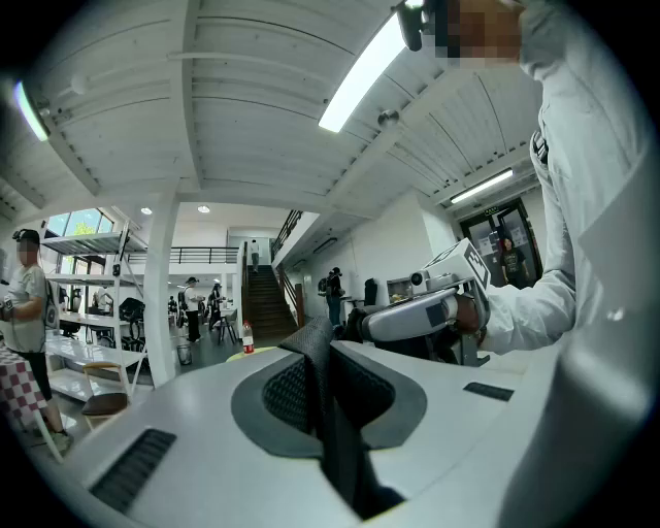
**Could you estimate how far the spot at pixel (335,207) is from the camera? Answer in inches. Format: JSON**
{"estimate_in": 104}

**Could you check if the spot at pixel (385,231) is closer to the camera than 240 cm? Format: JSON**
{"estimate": false}

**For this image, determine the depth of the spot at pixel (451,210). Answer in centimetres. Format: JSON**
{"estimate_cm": 329}

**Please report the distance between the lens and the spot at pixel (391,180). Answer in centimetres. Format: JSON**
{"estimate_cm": 228}

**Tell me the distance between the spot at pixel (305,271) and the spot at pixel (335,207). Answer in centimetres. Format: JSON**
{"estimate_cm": 371}

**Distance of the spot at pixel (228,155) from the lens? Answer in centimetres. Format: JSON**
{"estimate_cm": 141}

